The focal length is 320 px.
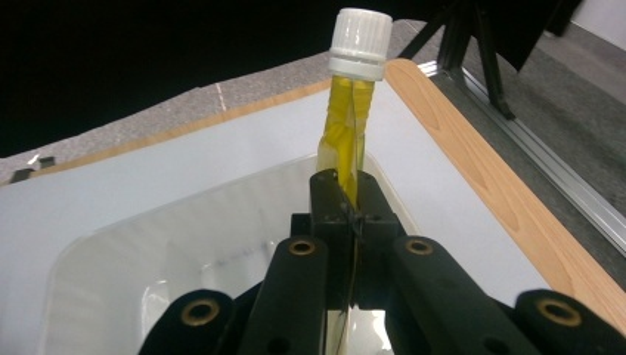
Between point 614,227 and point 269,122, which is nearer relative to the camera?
point 269,122

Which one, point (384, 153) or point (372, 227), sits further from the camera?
point (384, 153)

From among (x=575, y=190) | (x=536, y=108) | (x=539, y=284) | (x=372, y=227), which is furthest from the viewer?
(x=536, y=108)

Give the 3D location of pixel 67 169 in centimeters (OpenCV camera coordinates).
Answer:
(-30.2, -0.9, 39.2)

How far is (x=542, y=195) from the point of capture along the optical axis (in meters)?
1.021

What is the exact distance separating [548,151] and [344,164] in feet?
4.149

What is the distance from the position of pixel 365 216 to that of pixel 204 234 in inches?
8.39

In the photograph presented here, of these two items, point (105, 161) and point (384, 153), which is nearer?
point (384, 153)

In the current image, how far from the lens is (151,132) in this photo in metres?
1.341

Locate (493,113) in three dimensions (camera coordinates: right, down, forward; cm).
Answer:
(69.2, -24.3, 121.7)

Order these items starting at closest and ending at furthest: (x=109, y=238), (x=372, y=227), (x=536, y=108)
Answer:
1. (x=372, y=227)
2. (x=109, y=238)
3. (x=536, y=108)

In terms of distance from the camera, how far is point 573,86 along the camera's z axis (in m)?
1.263

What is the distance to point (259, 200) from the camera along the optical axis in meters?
0.257

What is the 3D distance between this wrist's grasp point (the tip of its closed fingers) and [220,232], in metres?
0.183

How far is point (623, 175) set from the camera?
1.024m

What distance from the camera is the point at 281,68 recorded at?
1.480 m

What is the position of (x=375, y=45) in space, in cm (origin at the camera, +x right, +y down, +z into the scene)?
(2.0, -4.1, 10.0)

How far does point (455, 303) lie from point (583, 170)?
1323 millimetres

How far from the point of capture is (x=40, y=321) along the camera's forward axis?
288 mm

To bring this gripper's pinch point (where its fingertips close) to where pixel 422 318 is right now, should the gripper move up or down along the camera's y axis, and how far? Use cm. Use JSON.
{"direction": "down", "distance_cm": 1.7}

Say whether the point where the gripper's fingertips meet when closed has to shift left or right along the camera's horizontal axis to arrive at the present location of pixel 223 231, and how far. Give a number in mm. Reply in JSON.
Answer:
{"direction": "left", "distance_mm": 83}

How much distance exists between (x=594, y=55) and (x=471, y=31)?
576 mm

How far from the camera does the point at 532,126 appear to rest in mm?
1176

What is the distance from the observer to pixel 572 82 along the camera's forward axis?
1277 millimetres

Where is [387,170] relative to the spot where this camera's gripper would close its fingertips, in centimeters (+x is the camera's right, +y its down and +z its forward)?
(7.1, -1.3, 22.9)

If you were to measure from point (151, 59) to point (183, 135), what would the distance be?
844 millimetres

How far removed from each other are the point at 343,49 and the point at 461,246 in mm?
243
